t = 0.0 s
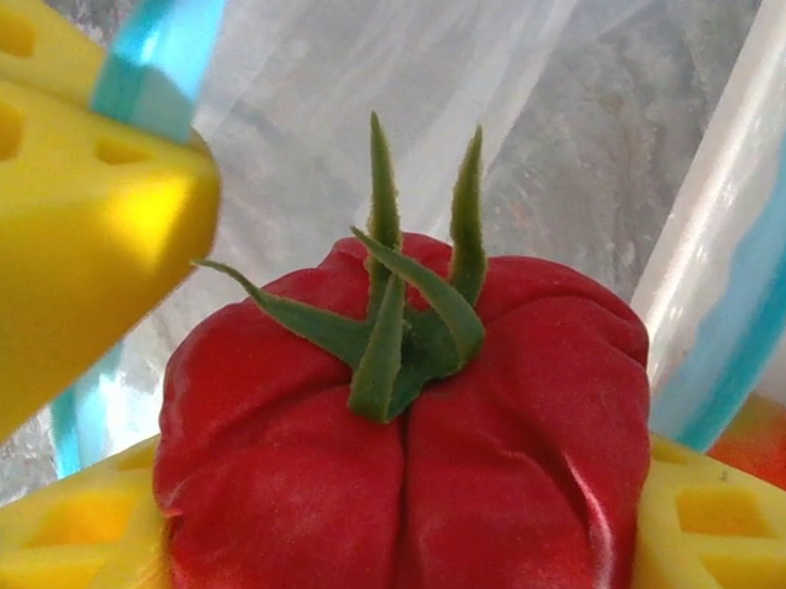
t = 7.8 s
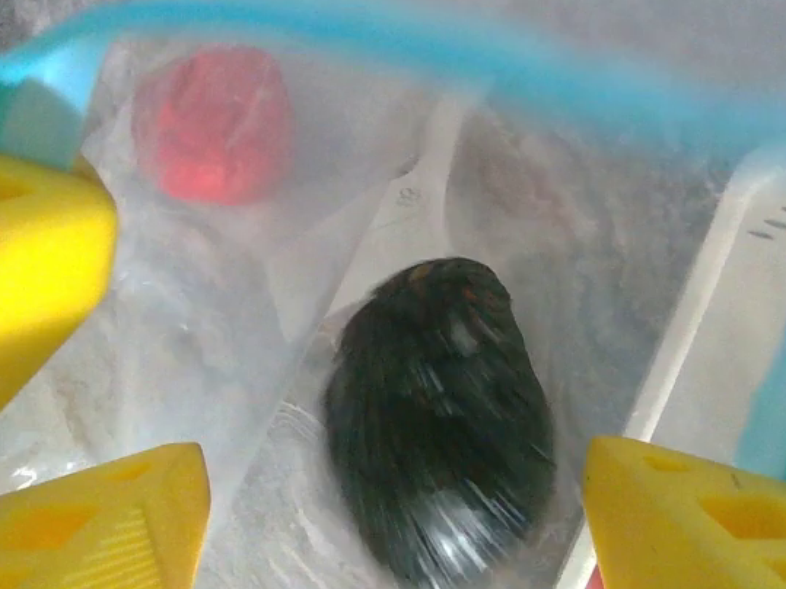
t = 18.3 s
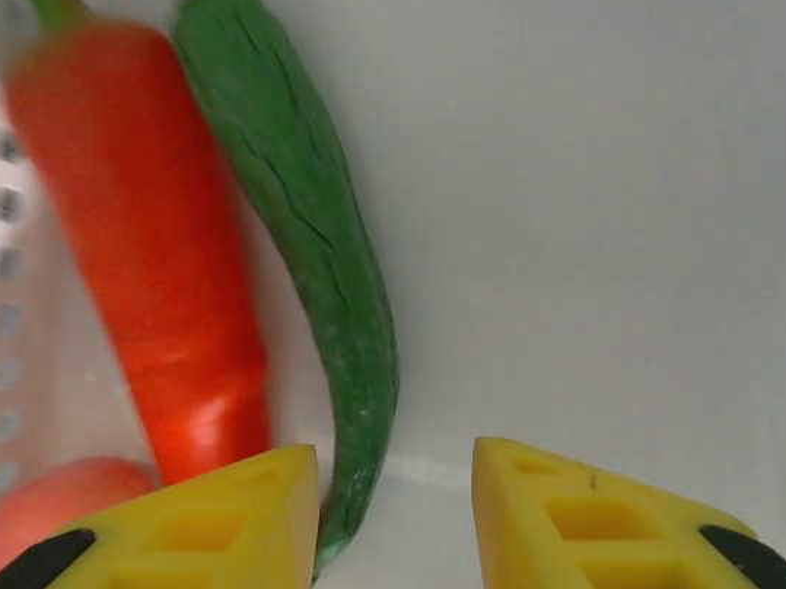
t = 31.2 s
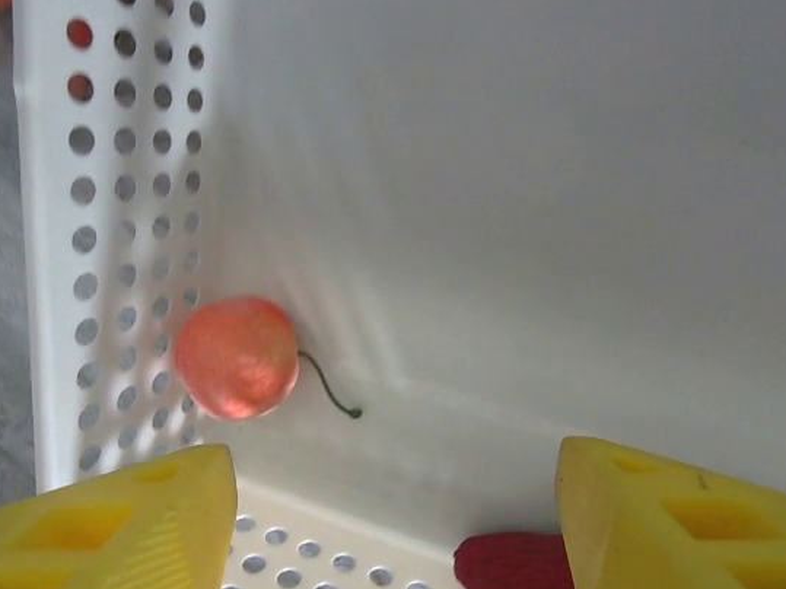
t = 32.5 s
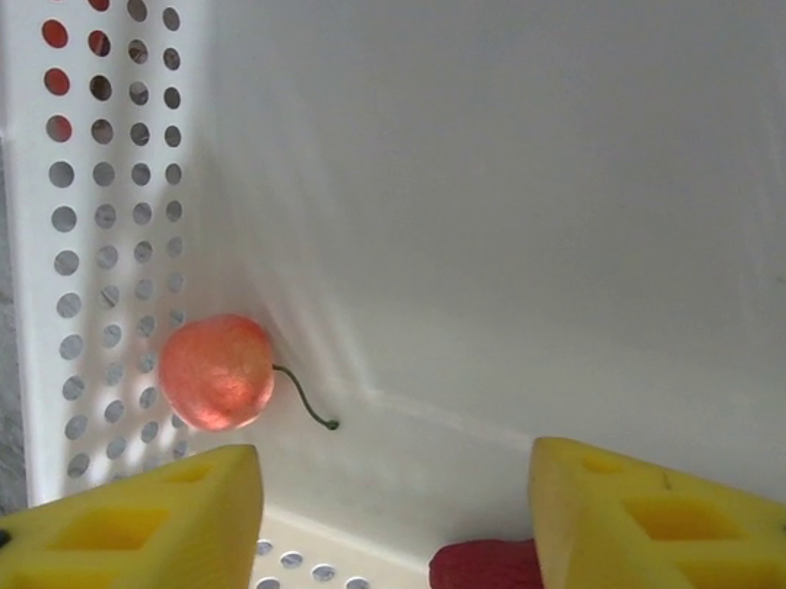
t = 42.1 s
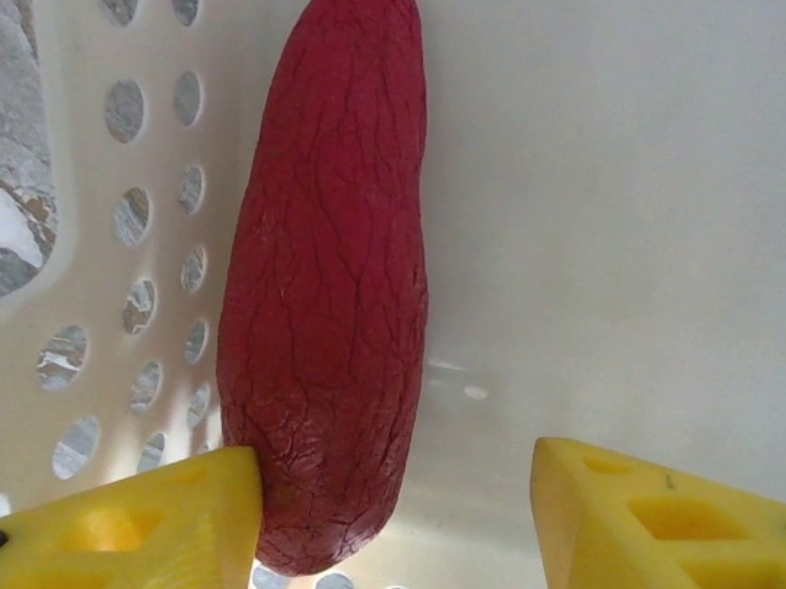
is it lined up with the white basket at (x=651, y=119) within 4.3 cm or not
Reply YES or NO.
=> NO
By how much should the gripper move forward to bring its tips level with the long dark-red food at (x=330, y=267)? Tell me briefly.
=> Estimated 0.7 cm.
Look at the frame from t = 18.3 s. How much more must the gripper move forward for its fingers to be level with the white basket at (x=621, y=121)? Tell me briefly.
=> That'd be 7.2 cm.
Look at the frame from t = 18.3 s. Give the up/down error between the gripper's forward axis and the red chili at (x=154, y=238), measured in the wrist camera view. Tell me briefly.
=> Target offset 2.1 cm up.
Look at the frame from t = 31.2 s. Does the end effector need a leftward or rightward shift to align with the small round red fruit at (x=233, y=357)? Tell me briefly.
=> Left, judging by the image.
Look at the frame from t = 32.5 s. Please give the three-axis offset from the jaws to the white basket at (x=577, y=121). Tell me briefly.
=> 5.8 cm right, 3.3 cm up and 10.8 cm forward, gripper frame.
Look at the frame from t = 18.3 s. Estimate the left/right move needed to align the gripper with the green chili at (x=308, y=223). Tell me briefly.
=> For the green chili at (x=308, y=223): 1.9 cm left.
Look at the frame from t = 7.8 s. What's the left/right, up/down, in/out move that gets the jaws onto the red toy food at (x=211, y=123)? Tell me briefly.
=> It's 7.2 cm left, 2.1 cm up and 16.2 cm forward.
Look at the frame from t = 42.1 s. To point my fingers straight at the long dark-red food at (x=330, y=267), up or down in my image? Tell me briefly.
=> Up, in the camera frame.
